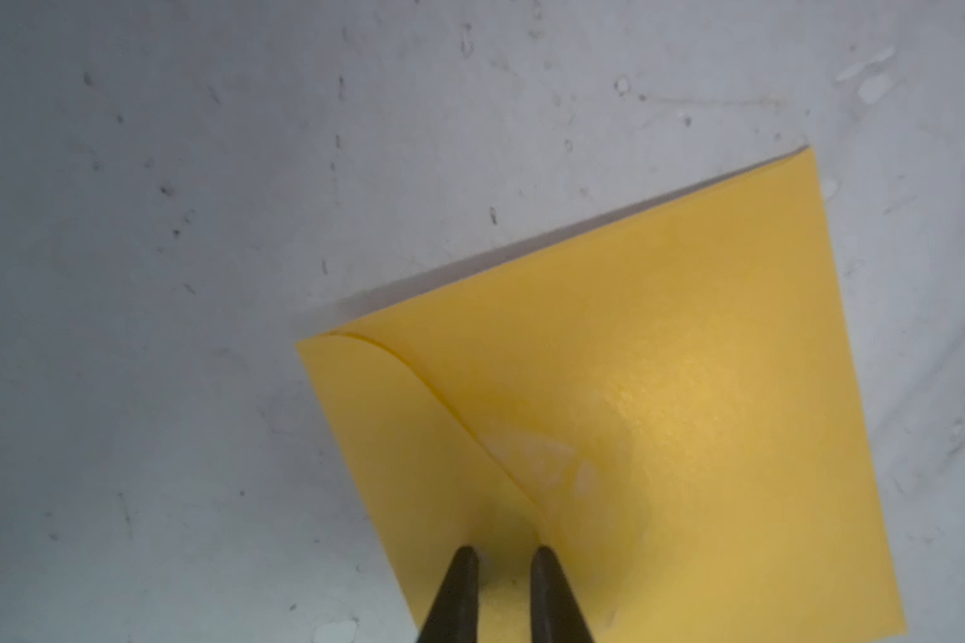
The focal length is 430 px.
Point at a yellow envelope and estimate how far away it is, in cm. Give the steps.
Location: (610, 401)
Endpoints: (391, 565), (858, 389)
Size in pixels = sqrt((858 - 391)^2 + (565 - 389)^2) = 499 px
True size ≈ 11.5 cm
Depth = focal length * true size / size in pixels = 430 * 11.5 / 499 = 9.9 cm
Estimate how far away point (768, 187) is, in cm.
8.7
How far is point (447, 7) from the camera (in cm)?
8.3
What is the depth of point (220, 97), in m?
0.089
